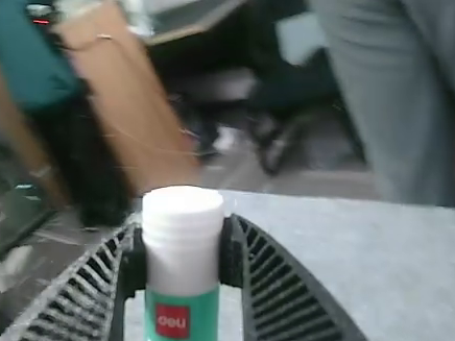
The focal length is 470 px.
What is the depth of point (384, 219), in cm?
55.1
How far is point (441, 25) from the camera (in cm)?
61.4
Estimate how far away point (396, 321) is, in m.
0.423
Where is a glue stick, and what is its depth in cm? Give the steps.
Location: (181, 281)
Edges: (145, 306), (218, 306)
Size in pixels = 218 - 145 = 73 px
Physical size ~ 2.0 cm
Depth = focal length * physical size / size in pixels = 470 * 2.0 / 73 = 12.9 cm
